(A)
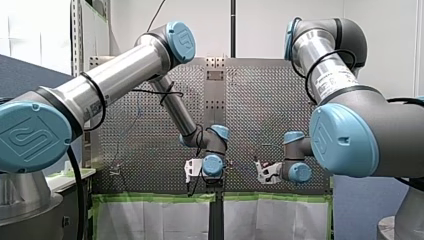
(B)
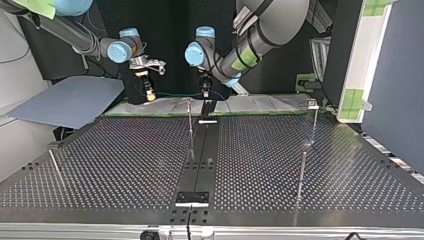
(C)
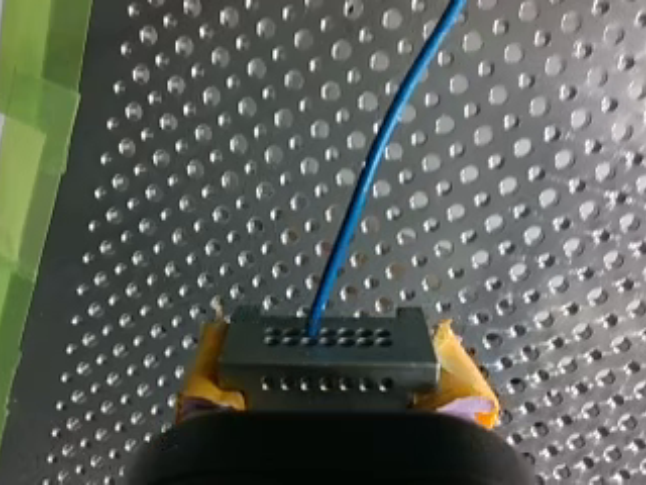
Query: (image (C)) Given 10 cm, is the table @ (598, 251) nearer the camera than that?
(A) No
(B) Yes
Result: (A)
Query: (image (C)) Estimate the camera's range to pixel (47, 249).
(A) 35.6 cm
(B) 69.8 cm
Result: (A)
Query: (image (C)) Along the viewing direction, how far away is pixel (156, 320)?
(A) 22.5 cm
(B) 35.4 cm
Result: (B)
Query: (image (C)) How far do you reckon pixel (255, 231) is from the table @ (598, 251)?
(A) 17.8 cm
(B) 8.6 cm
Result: (A)
